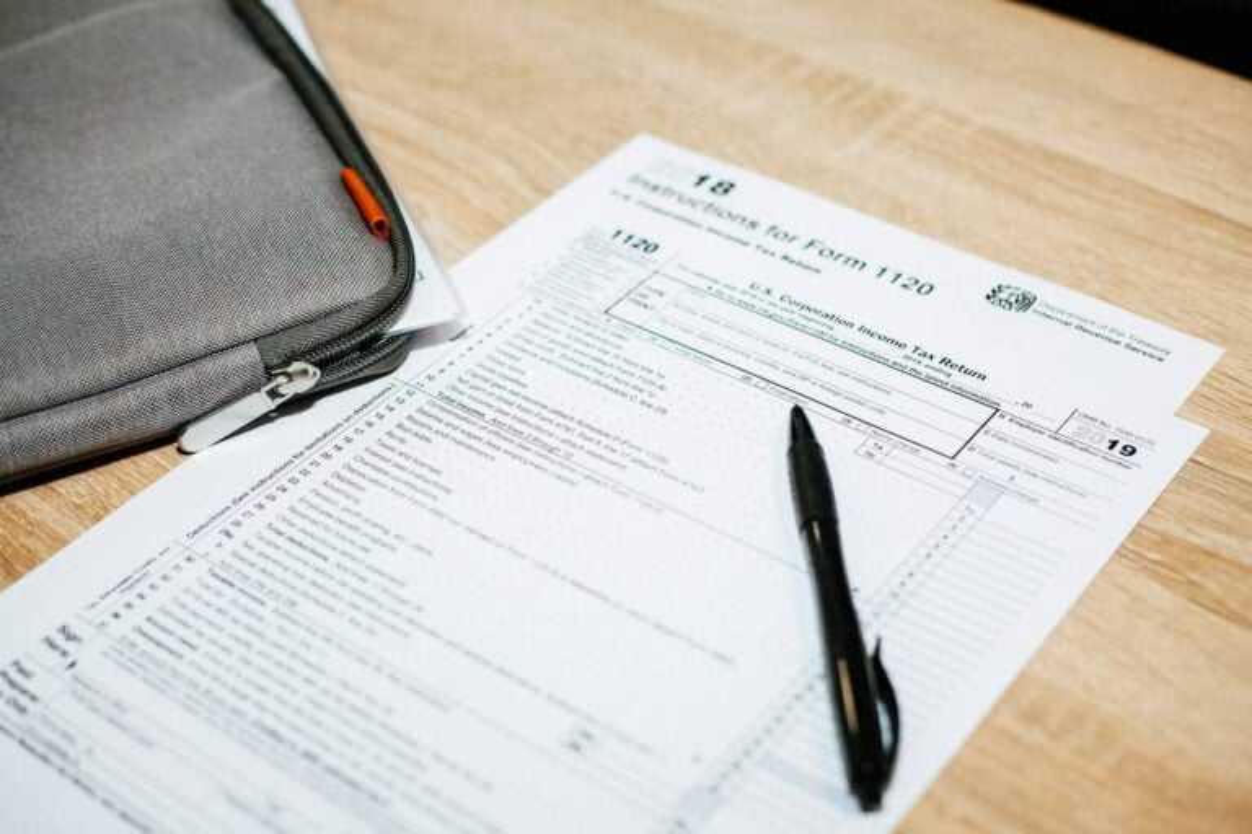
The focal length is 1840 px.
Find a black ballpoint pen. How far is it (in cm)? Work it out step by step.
Position in the image: (843, 624)
Edges: (794, 406), (879, 803)
Span in pixels = sqrt((879 - 794)^2 + (803 - 406)^2) = 406 px
Actual span ≈ 11.3 cm
Depth = focal length * actual span / span in pixels = 1840 * 11.3 / 406 = 51.2 cm
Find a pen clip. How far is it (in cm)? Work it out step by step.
Position in the image: (887, 704)
Edges: (877, 640), (894, 771)
Span in pixels = sqrt((894 - 877)^2 + (771 - 640)^2) = 132 px
Actual span ≈ 3.7 cm
Depth = focal length * actual span / span in pixels = 1840 * 3.7 / 132 = 51.6 cm
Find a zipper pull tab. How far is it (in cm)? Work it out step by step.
Position in the image: (248, 408)
Edges: (178, 447), (317, 368)
Span in pixels = sqrt((317 - 178)^2 + (447 - 368)^2) = 160 px
Actual span ≈ 5.0 cm
Depth = focal length * actual span / span in pixels = 1840 * 5.0 / 160 = 57.5 cm
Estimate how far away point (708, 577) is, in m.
0.54
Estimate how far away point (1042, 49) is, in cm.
74.3
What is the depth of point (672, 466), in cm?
57.3
